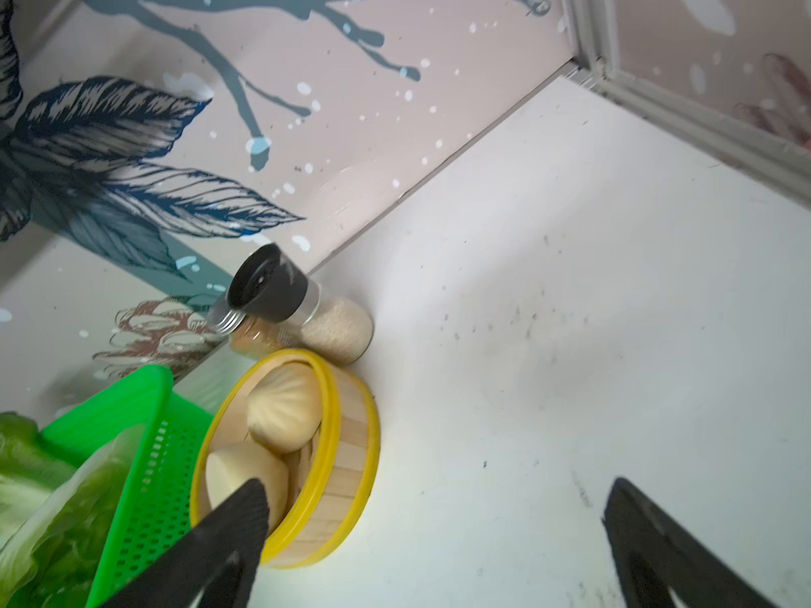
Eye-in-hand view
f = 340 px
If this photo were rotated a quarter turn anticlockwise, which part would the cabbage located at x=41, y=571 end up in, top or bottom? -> bottom
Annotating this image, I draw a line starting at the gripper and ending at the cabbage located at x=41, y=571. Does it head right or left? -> left
